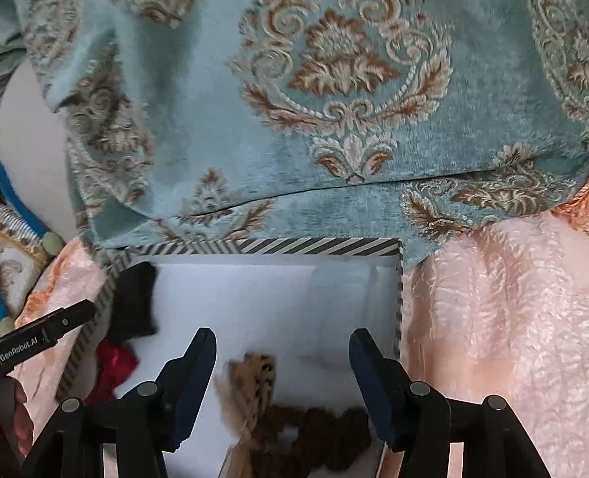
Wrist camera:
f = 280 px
Question: Tell me if point 359,461 is farther away than point 472,158. Reply YES or NO.
Answer: NO

Question: Based on this photo, what's the distance between point 472,158 and point 285,276?
Answer: Approx. 0.216 meters

Question: depth of point 466,166
Answer: Approx. 0.227 meters

Question: Using depth, how far is point 256,127 from point 466,166?
Answer: Approx. 0.213 meters

Question: Is point 285,276 more distant from the camera than 0.2 meters? Reply YES or NO.
Answer: YES

Question: dist point 274,338 to point 111,283?
Answer: Approx. 0.233 meters

Question: Compare point 274,338 with point 256,127: which one is closer to the camera?
Answer: Point 274,338

